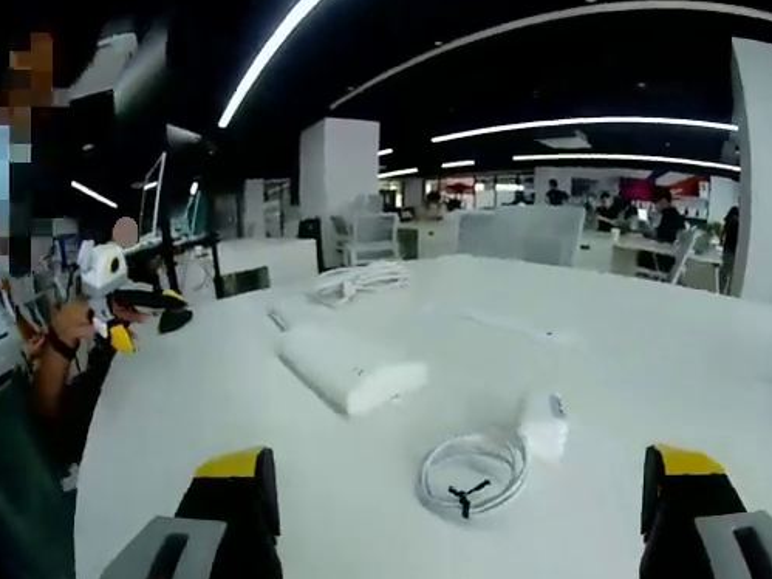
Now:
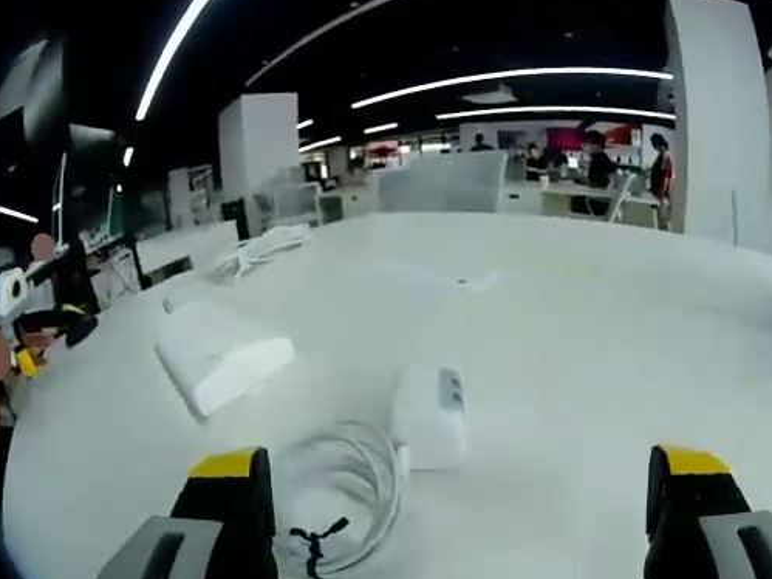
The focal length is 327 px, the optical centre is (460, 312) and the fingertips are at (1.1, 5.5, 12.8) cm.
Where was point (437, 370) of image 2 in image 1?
[547, 395]
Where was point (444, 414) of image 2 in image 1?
[557, 421]
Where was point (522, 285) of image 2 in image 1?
[597, 342]
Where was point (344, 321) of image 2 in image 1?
[457, 355]
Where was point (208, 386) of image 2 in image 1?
[357, 392]
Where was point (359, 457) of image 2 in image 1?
[499, 445]
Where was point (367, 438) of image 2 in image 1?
[504, 434]
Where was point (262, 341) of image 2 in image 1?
[401, 364]
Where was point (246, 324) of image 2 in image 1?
[375, 346]
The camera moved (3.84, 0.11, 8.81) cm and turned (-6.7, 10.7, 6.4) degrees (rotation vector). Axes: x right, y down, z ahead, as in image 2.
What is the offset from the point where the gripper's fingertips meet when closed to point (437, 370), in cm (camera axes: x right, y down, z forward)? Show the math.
Match in image 1: (547, 395)
Lens distortion: too large to triangulate
Depth ≈ 16.1 cm
Right of the camera = (x - centre x) × depth / focal length = (437 - 460) × 16.1 / 327 = -1.1 cm
Down from the camera = (y - centre y) × depth / focal length = (370 - 312) × 16.1 / 327 = 2.9 cm
From the fingertips = (right, down, depth) - fingertips = (-1.1, 2.9, 16.1) - (1.1, 5.5, 12.8) = (-2.2, -2.6, 3.3) cm
Would the fingertips close on that exact spot? no
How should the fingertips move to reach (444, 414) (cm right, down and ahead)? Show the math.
Match in image 1: (557, 421)
Lens distortion: too large to triangulate
Depth ≈ 13.3 cm
Right of the camera ≈ -0.6 cm
Down from the camera ≈ 4.3 cm
From the fingertips = (right, down, depth) - fingertips = (-0.6, 4.3, 13.3) - (1.1, 5.5, 12.8) = (-1.7, -1.2, 0.5) cm
Would the fingertips close on that exact spot? maybe
